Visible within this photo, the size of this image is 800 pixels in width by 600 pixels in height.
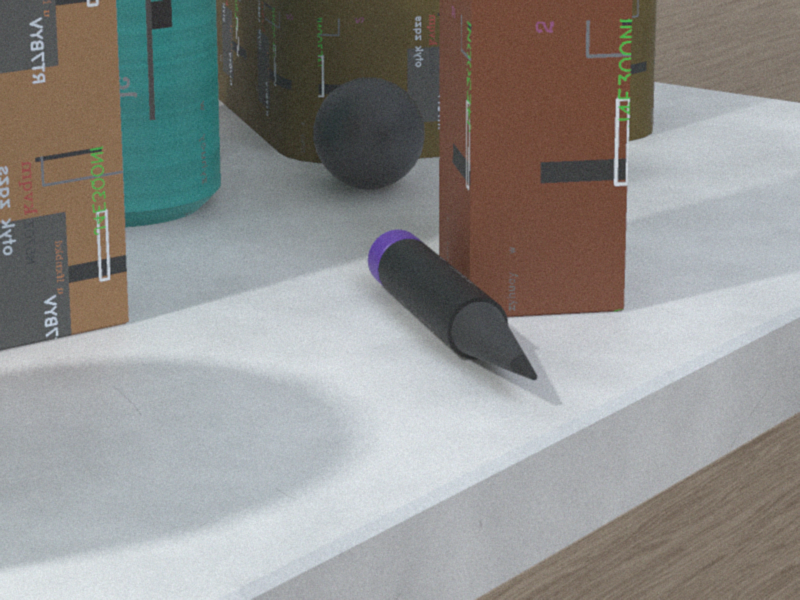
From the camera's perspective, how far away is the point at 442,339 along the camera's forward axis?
0.552 metres

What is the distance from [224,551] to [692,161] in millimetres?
329

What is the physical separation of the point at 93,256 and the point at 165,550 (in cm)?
13.9

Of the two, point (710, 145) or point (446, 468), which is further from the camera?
point (710, 145)

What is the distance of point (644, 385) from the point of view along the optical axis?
532mm

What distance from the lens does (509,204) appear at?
22.43 inches

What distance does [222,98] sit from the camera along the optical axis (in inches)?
32.08

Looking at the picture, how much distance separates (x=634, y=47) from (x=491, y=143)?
19.7cm

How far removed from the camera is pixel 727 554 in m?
2.022

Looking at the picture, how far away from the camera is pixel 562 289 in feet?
1.898

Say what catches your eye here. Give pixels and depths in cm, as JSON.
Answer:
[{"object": "marker", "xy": [446, 301], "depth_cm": 54.9}]

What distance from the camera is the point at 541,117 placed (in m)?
0.564

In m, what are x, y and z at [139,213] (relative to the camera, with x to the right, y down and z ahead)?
(-0.073, -0.024, 0.655)

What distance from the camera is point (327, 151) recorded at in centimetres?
68.8

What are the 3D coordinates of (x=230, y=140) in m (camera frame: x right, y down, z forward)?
(-0.056, -0.052, 0.761)

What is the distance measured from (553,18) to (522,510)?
129 millimetres

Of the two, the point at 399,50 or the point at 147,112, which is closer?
the point at 147,112

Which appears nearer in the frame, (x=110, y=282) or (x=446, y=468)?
(x=446, y=468)
